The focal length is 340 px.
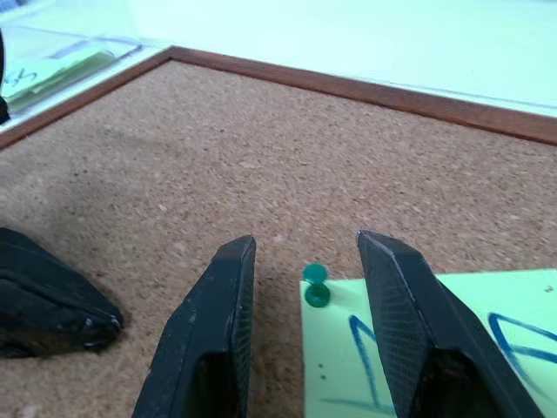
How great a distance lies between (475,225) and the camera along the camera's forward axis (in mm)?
113

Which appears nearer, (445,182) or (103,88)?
(445,182)

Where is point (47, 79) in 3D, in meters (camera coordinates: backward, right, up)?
(-0.264, -0.177, 0.101)

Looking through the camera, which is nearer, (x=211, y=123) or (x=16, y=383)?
(x=16, y=383)

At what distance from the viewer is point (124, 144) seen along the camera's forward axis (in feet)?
0.589

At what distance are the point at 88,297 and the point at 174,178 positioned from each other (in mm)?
68

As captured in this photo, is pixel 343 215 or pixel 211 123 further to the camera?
pixel 211 123

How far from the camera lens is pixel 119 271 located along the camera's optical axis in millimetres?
120

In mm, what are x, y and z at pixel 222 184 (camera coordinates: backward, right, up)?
(-146, -22, 11)

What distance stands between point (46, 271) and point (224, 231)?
56 millimetres

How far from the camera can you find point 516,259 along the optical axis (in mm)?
102

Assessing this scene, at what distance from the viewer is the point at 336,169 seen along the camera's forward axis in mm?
142

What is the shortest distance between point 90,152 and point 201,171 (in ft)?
0.227

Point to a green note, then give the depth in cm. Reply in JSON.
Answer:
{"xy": [350, 370], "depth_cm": 8.7}

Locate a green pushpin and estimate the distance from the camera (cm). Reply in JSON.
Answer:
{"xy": [315, 286], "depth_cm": 10.1}

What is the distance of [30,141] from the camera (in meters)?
0.196

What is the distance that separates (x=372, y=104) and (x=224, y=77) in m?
0.099

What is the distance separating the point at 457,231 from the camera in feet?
0.369

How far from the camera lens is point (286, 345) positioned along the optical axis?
3.69 inches
